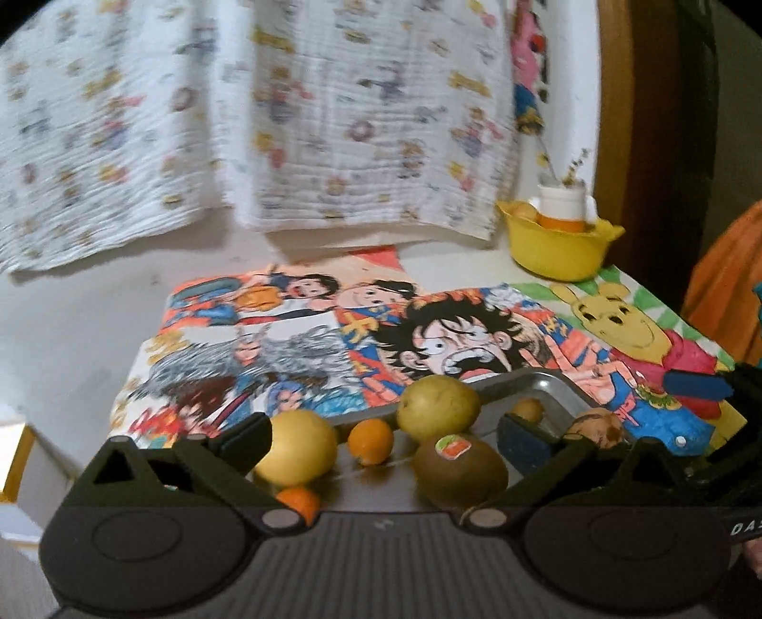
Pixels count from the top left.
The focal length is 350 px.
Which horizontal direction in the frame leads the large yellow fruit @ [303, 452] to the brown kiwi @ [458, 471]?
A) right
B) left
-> A
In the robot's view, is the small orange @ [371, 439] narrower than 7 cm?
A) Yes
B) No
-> A
